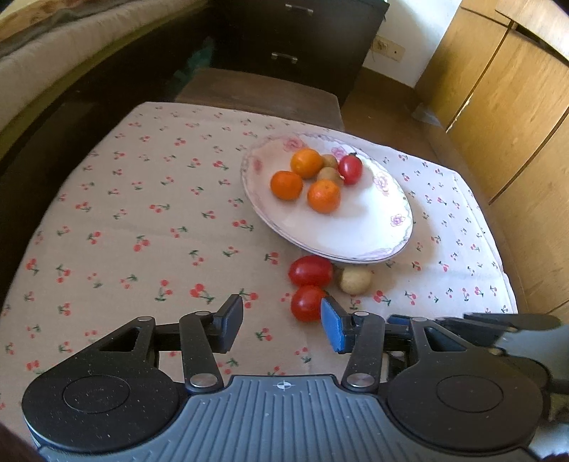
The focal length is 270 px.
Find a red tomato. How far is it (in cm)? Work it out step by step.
Location: (350, 169)
Edge pixels: (344, 155), (357, 182)
Size in pixels = √((357 − 344)² + (182 − 155)²) = 30 px
Actual size ≈ 3.5 cm
Depth = focal length × actual size ÷ size in pixels = 270 × 3.5 ÷ 30 = 31.5 cm
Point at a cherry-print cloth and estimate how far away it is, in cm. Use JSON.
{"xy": [142, 220], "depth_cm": 21.8}
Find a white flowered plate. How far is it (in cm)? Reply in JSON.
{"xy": [359, 227], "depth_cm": 27.4}
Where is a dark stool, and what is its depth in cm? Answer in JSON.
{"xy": [263, 91], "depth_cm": 41.8}
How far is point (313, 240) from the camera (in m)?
0.247
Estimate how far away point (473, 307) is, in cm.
25.9
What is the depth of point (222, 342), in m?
0.097
